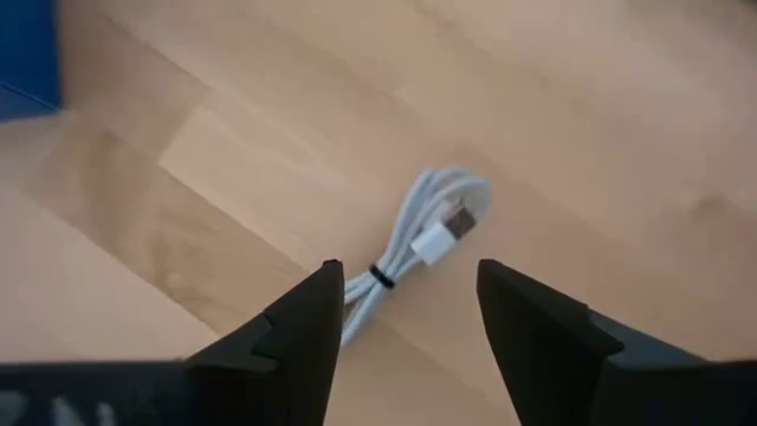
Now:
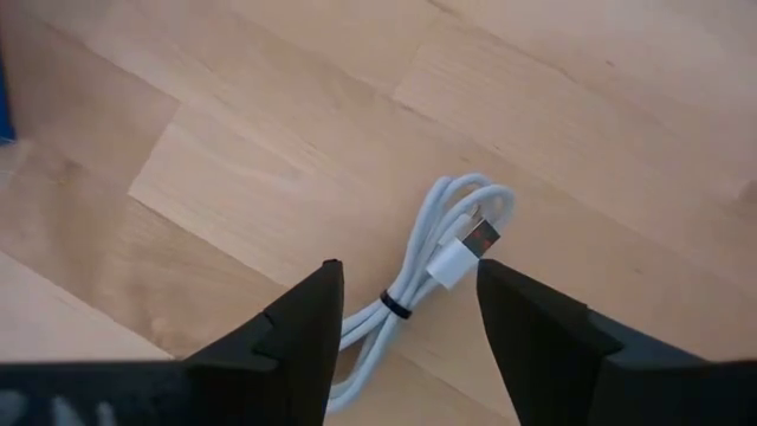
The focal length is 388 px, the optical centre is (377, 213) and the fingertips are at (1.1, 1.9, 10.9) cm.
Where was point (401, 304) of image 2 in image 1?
[387, 276]
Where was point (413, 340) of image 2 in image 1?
[394, 308]
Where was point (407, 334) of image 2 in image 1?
[390, 302]
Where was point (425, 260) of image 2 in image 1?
[410, 239]
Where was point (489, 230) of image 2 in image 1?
[467, 216]
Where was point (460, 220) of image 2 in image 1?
[443, 206]
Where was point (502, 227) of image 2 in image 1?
[481, 215]
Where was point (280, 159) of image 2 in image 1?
[293, 143]
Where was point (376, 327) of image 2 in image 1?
[364, 294]
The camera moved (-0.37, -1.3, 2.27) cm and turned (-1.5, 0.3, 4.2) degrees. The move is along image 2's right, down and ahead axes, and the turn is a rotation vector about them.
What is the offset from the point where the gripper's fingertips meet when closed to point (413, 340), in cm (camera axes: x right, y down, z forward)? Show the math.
Same point in image 1: (394, 308)
Lens distortion: small
Without the rotation = (394, 308) rotated by (1.5, -0.3, -4.2) degrees = (398, 296)
Shift in y = 296 - 340 = -44 px
Pixels from centre = 296 - 213 = 83 px
Depth = (focal length * move down - pixels from centre * move ahead) / shift = (388 * (-1.3) - 83 * 2.27) / (-44) = (-504.4 - 188.41) / (-44) = -692.81 / (-44) = 15.7 cm
Right of the camera = (x - centre x) * depth / focal length = (413 - 377) * 15.7 / 388 = 1.5 cm
Down from the camera = (y - centre y) * depth / focal length = (340 - 213) * 15.7 / 388 = 5.1 cm
Offset = (right, down, depth) - fingertips = (1.5, 5.1, 15.7) - (1.1, 1.9, 10.9) = (0.4, 3.2, 4.8) cm
If I closed now, would that point be between the fingertips? no
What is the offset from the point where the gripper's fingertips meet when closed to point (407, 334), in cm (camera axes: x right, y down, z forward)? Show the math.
Same point in image 1: (390, 302)
Lens distortion: small
Without the rotation = (390, 302) rotated by (1.5, -0.3, -4.2) degrees = (394, 290)
Shift in y = 290 - 334 = -44 px
Pixels from centre = 290 - 213 = 77 px
Depth = (focal length * move down - pixels from centre * move ahead) / shift = (388 * (-1.3) - 77 * 2.27) / (-44) = (-504.4 - 174.79) / (-44) = -679.19 / (-44) = 15.4 cm
Right of the camera = (x - centre x) * depth / focal length = (407 - 377) * 15.4 / 388 = 1.2 cm
Down from the camera = (y - centre y) * depth / focal length = (334 - 213) * 15.4 / 388 = 4.8 cm
Offset = (right, down, depth) - fingertips = (1.2, 4.8, 15.4) - (1.1, 1.9, 10.9) = (0.1, 2.9, 4.5) cm
If I closed now, would that point be between the fingertips? no
